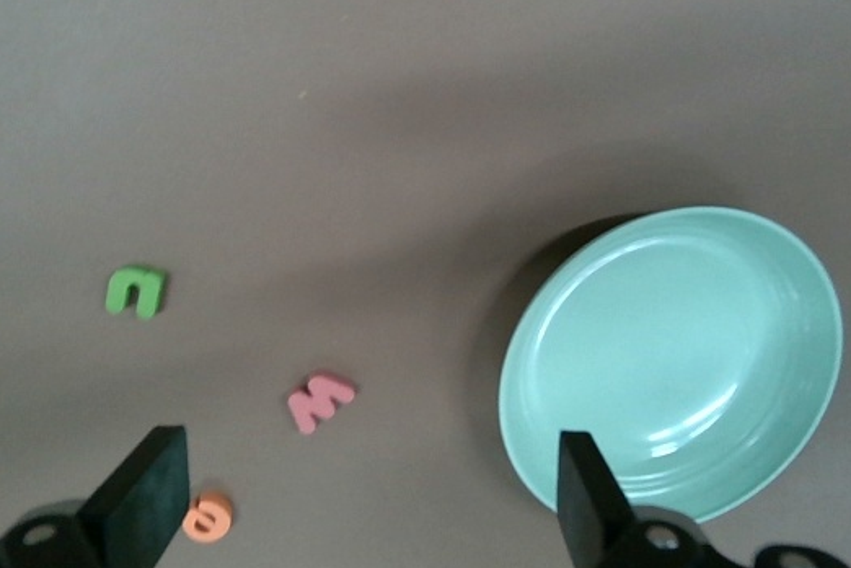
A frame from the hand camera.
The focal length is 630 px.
The approach depth from the fingertips to the green plate at (672, 359) is about 7 inches.
Laterally, the green plate at (672, 359) lies away from the gripper tips by 6 inches to the right.
